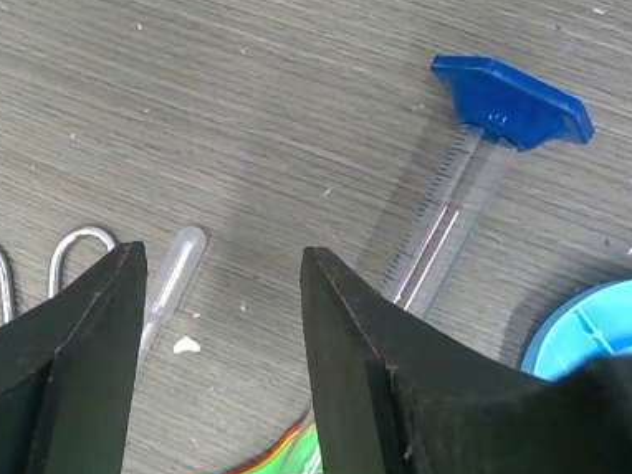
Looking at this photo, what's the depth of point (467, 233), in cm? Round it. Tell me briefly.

The estimated depth of point (467, 233) from the camera is 26 cm.

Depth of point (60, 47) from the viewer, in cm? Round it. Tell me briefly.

The range from the camera to point (60, 47) is 26 cm.

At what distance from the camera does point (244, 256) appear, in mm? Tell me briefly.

The depth of point (244, 256) is 257 mm.

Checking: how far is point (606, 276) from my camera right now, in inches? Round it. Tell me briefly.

The distance between the lens and point (606, 276) is 10 in.

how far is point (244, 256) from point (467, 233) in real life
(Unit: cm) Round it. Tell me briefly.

As the crow flies, point (467, 233) to point (244, 256) is 9 cm.

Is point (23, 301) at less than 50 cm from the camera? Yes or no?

yes

